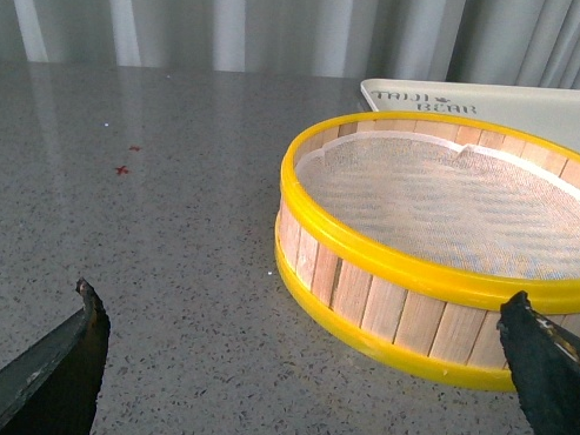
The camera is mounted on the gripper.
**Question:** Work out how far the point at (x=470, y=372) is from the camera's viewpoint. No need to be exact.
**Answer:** Approx. 230mm

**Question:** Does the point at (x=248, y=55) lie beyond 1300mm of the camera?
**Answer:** No

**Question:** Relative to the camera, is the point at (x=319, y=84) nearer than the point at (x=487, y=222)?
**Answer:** No

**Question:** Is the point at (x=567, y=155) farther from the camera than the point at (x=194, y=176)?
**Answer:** No

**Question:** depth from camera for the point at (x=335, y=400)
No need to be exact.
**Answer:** Approx. 223mm

